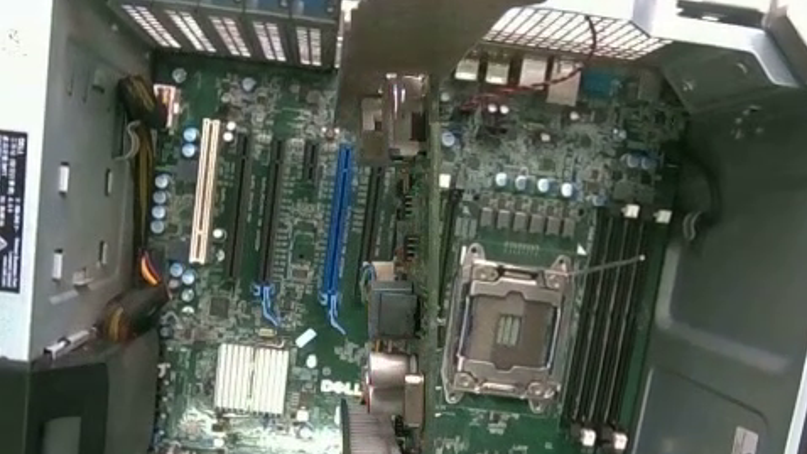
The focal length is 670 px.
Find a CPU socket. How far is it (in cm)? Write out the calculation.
Location: (509, 324)
Endpoints: (500, 395), (515, 267)
Size in pixels = √((515 − 500)² + (395 − 267)²) = 129 px
True size ≈ 8.2 cm
Depth = focal length × true size ÷ size in pixels = 670 × 8.2 ÷ 129 = 42.6 cm
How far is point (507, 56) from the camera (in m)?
0.38
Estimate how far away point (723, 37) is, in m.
0.27
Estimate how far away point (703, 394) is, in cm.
36.2
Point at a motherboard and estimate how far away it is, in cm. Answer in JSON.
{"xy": [287, 235], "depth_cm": 41.2}
